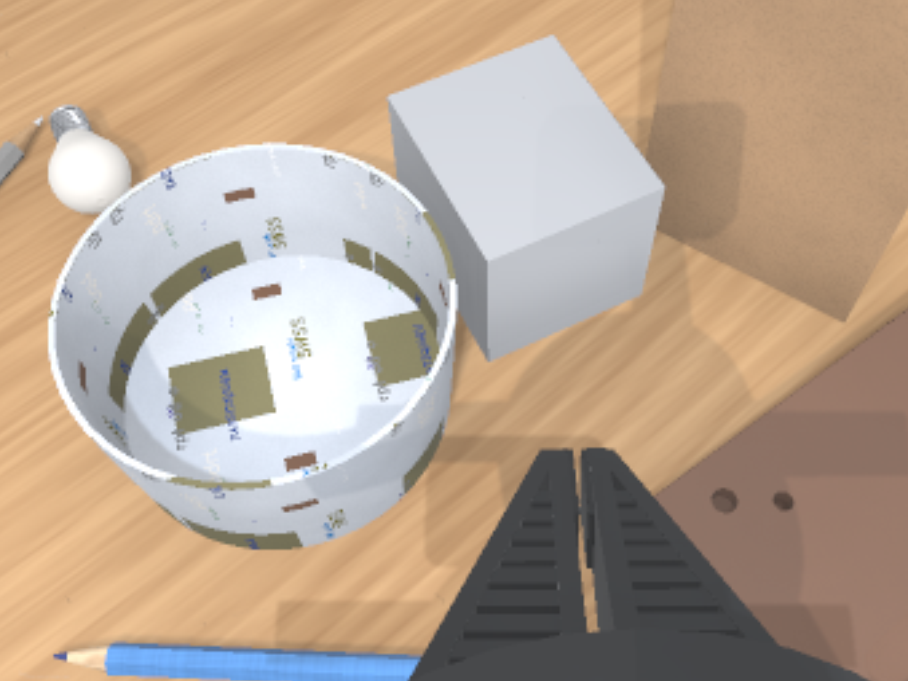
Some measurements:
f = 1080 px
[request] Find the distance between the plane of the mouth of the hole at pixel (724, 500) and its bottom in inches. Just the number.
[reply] 0.2
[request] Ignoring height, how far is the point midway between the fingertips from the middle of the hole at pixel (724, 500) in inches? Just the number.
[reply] 2.6
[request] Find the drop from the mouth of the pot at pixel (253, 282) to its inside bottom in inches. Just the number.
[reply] 1.9
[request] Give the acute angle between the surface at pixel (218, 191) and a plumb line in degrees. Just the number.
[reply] 4
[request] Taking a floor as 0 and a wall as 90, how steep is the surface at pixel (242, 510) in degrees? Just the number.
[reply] 86
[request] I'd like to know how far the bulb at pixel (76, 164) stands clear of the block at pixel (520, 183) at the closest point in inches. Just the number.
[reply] 3.4
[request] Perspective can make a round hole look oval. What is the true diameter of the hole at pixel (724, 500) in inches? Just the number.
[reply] 0.3
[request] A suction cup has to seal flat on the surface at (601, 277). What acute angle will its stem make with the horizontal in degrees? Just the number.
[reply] 0
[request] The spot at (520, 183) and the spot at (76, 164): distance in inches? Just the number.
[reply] 5.6
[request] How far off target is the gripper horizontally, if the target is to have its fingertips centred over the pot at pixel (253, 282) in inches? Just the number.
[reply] 4.4
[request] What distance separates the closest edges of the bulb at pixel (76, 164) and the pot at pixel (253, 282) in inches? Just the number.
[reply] 1.5
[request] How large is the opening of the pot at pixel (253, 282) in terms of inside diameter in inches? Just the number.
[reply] 3.9
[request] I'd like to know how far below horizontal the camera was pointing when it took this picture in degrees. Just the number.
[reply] 60
